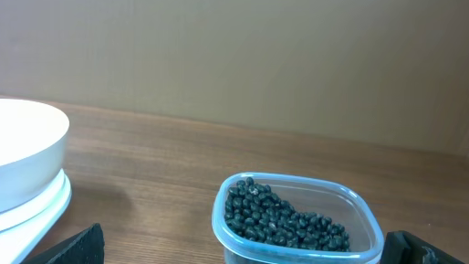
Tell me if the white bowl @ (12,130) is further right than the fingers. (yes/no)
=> no
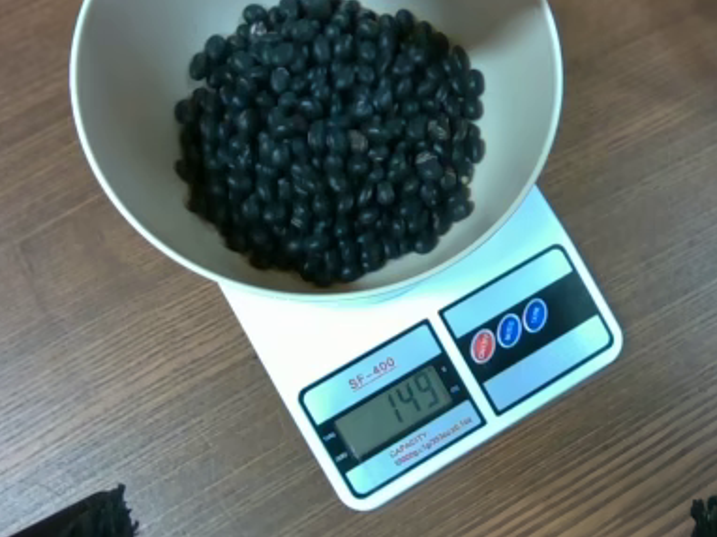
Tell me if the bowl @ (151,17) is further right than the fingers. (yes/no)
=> no
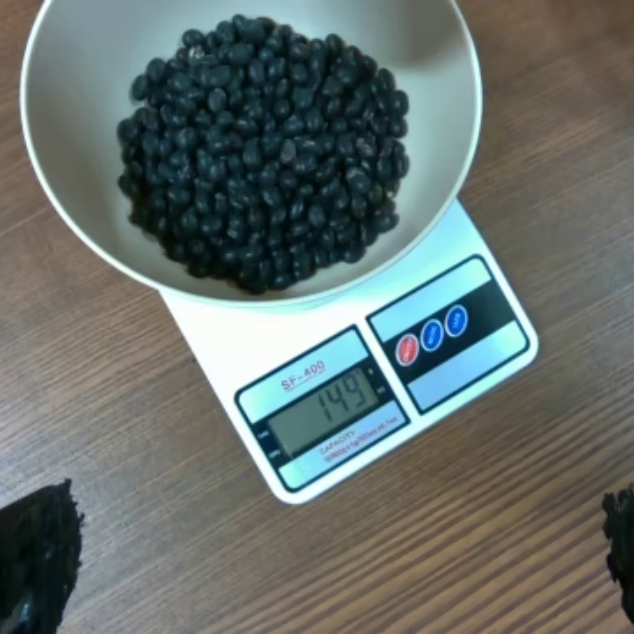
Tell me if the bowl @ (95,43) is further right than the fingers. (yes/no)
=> no
